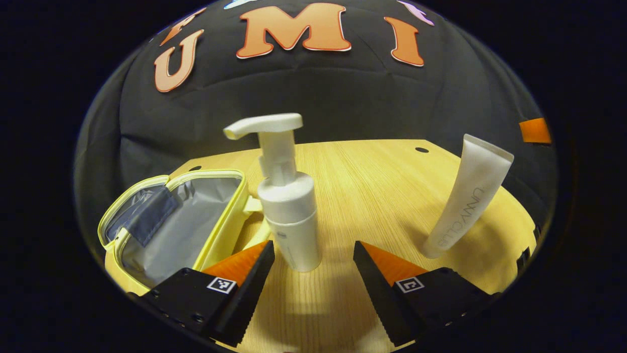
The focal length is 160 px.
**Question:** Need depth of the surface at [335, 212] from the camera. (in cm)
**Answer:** 28.4 cm.

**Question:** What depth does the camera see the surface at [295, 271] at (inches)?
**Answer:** 7.2 in.

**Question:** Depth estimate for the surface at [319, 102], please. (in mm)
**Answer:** 500 mm.

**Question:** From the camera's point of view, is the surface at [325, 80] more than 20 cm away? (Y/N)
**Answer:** Y.

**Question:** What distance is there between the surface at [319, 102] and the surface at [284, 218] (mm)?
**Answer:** 505 mm.

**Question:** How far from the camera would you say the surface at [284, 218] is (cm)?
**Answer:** 11.5 cm.

